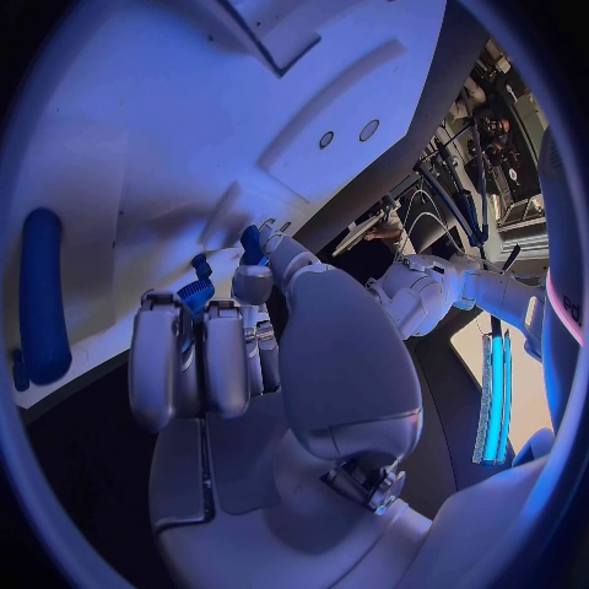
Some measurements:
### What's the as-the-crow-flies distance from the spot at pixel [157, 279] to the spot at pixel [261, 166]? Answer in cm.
10.7

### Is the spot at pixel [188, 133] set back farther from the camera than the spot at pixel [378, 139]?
No

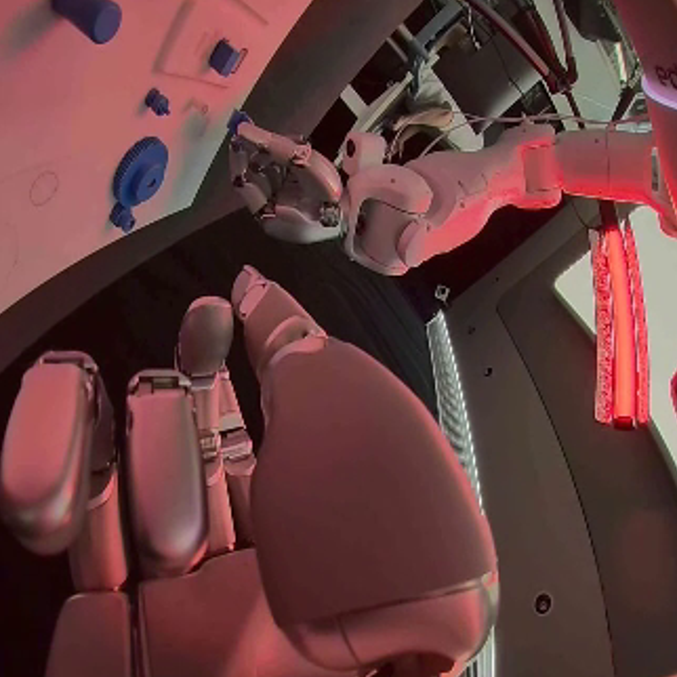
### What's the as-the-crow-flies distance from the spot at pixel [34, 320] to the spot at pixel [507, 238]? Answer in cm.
343.6

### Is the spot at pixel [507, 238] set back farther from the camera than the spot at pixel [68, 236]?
Yes

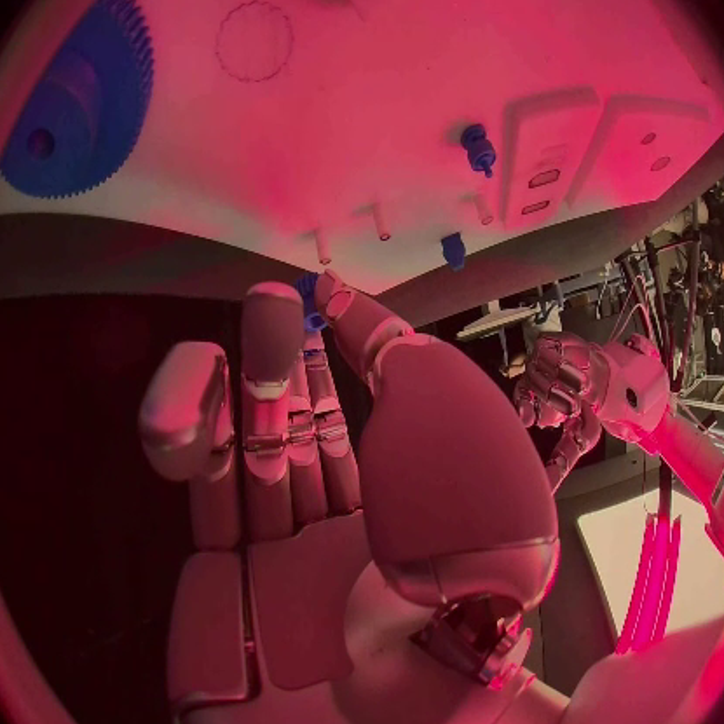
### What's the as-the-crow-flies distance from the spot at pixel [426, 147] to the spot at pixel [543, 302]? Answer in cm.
165.7

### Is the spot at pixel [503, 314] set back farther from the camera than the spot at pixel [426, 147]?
Yes

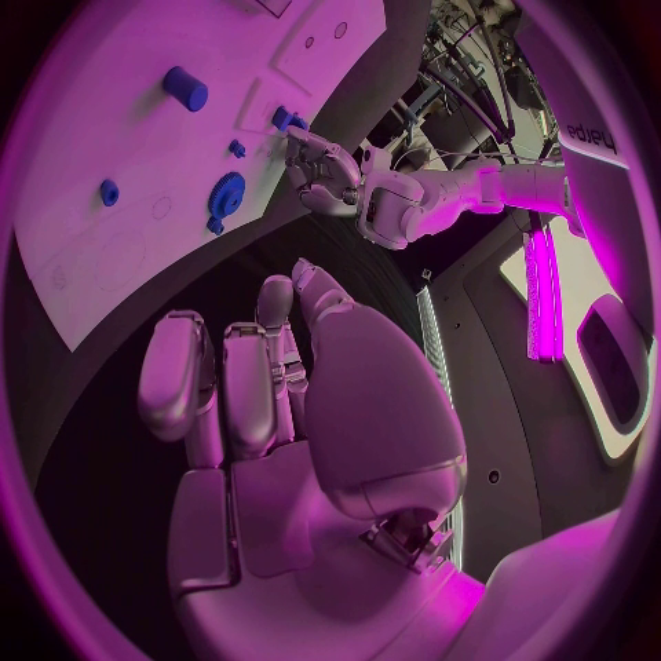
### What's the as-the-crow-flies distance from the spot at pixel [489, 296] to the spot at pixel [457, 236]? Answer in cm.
113.0

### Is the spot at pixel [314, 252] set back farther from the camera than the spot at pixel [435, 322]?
No

